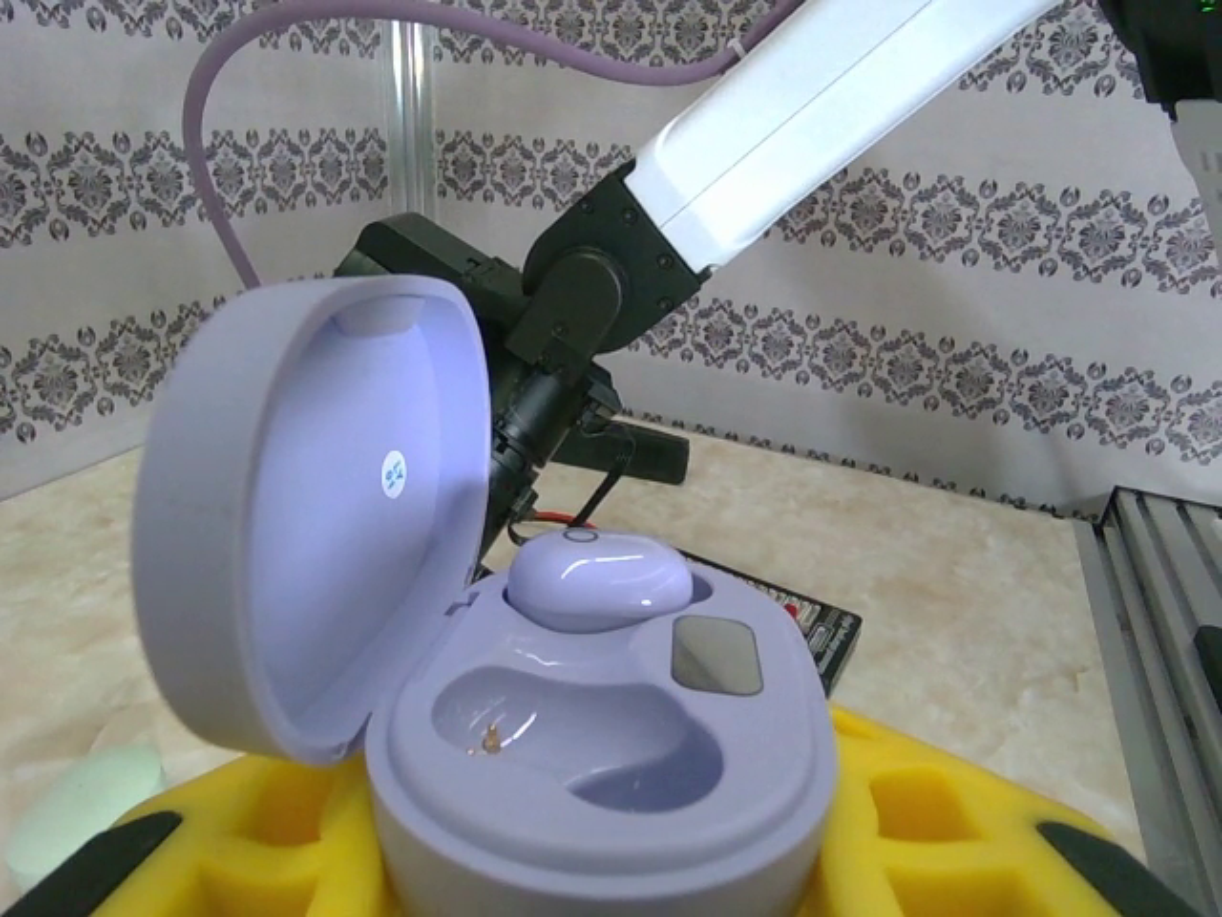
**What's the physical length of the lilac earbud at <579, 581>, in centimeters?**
2.0cm.

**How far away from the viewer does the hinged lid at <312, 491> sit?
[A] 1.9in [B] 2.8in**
[B]

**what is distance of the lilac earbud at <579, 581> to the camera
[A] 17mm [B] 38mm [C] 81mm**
[C]

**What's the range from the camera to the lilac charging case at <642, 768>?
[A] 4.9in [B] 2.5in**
[B]

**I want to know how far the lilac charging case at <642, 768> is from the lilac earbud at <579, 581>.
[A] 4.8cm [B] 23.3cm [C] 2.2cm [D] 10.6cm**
[C]

